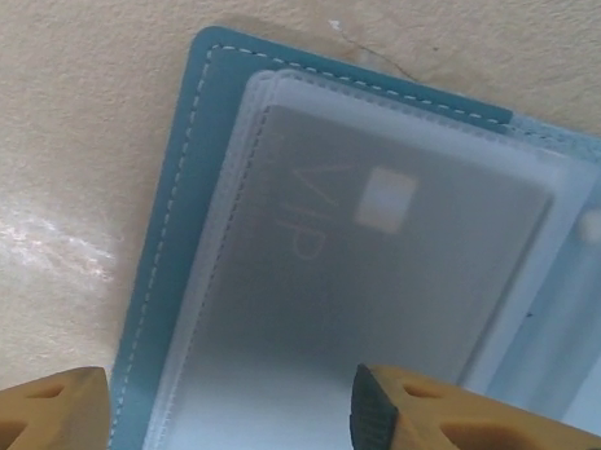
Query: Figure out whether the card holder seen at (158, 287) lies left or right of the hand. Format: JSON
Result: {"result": "left"}
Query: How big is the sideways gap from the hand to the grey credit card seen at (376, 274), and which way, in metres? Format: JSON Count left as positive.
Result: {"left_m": -0.027}
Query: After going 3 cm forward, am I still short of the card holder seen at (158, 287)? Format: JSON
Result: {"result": false}
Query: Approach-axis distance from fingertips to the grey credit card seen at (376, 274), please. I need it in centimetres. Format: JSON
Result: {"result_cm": 1.4}
